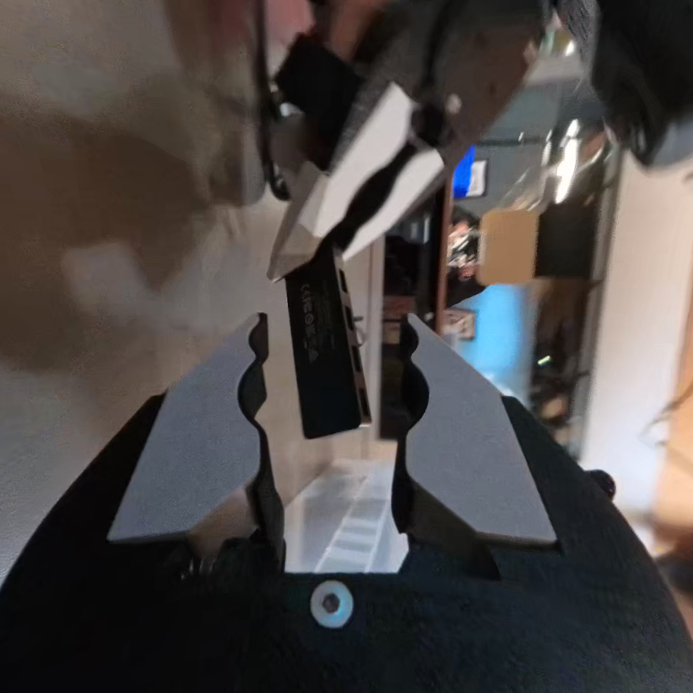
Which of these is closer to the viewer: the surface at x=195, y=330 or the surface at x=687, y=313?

the surface at x=195, y=330

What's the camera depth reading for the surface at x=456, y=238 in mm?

approx. 1853 mm

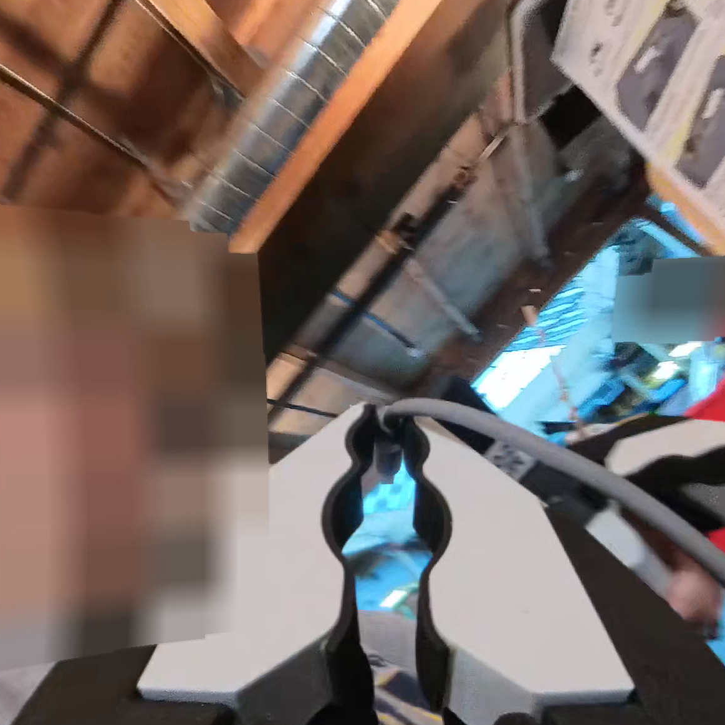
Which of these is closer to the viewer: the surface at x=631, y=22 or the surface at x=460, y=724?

the surface at x=460, y=724

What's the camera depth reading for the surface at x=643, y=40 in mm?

approx. 672 mm

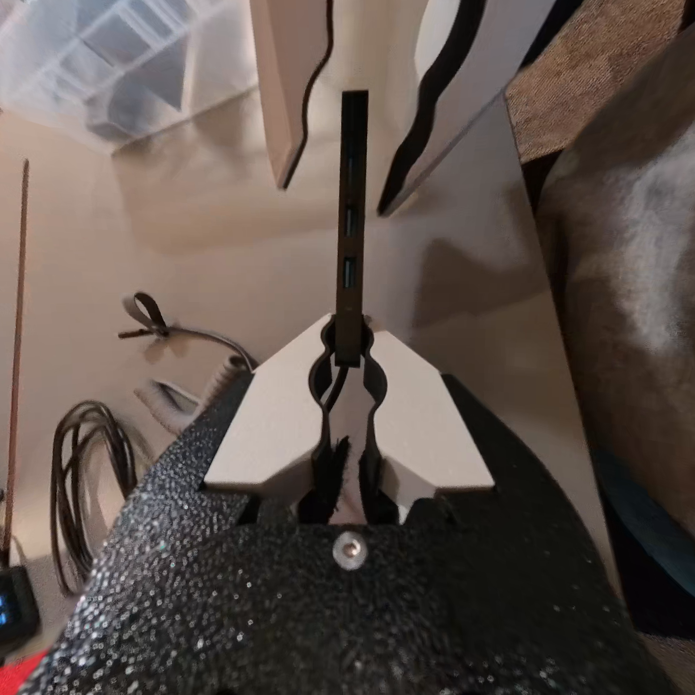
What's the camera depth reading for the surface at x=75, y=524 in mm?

approx. 280 mm

